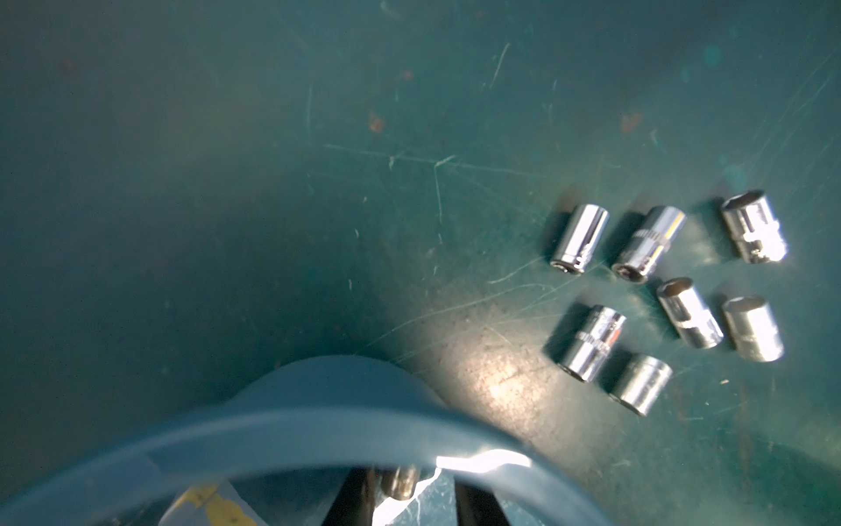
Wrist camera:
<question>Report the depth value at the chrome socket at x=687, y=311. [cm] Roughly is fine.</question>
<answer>11cm</answer>
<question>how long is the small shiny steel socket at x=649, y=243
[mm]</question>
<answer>31mm</answer>
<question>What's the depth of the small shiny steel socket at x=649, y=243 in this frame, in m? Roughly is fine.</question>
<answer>0.11m</answer>
